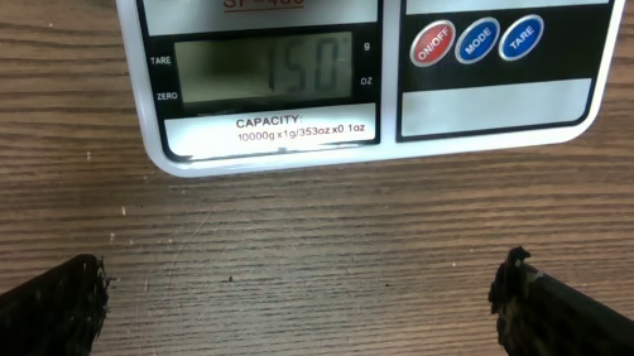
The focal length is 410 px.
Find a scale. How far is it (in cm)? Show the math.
Pixel: (382, 46)
Edges: (125, 42), (615, 42)
Size in pixels = 615 - 125 = 490 px
Real size ~ 15.2 cm
Distance = focal length * real size / size in pixels = 410 * 15.2 / 490 = 12.7 cm
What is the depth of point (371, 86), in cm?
12.8
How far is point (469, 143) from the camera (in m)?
0.139
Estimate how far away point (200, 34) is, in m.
0.116
